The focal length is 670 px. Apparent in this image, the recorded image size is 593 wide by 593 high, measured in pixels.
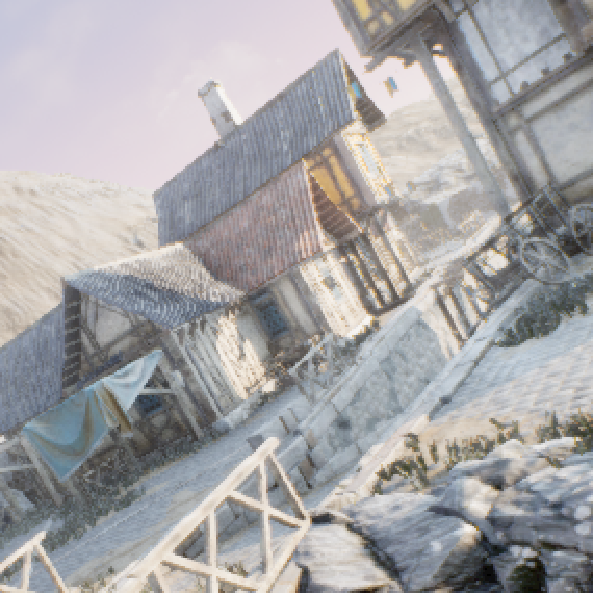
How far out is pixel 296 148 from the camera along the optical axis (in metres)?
28.3

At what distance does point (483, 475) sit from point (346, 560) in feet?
4.97

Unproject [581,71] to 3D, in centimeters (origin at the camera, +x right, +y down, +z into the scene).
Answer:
(606, -473, 1763)

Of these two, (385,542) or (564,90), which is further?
(564,90)

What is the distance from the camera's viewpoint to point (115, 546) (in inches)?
479

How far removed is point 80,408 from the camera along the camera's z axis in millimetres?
16744

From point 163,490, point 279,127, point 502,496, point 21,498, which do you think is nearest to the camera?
point 502,496

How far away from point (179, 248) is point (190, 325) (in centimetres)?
653

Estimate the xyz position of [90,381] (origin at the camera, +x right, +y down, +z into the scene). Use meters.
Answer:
(-6.71, 2.75, 20.69)

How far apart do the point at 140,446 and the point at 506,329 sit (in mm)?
12036

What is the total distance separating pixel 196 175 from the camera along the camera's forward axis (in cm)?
3148

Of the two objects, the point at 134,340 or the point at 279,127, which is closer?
the point at 134,340

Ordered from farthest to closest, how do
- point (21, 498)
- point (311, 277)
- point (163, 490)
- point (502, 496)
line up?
point (21, 498) → point (311, 277) → point (163, 490) → point (502, 496)

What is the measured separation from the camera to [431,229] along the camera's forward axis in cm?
6003

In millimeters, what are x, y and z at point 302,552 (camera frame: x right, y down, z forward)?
(62, 2682, 6745)

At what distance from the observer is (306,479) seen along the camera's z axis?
1318 centimetres

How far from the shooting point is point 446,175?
67.9 m

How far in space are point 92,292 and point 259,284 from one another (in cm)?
613

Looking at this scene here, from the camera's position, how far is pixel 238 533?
10.9 m

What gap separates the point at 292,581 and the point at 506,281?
1162 cm

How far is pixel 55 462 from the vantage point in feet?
56.3

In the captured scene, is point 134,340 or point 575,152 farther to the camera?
point 134,340

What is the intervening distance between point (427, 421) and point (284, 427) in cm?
415
